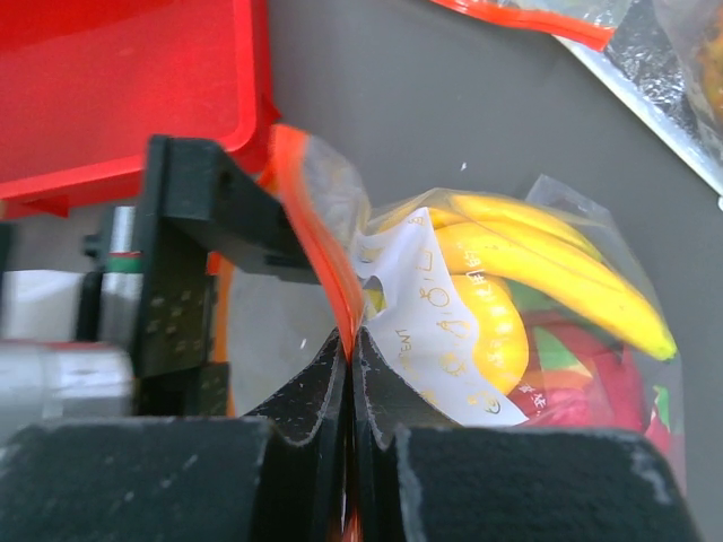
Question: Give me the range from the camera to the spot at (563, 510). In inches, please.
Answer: Maybe 1.2 inches.

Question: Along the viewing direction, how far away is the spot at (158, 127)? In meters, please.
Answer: The depth is 0.404 meters.

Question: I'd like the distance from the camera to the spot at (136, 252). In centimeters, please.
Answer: Around 10.8 centimeters.

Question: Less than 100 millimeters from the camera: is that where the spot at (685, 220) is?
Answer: No.

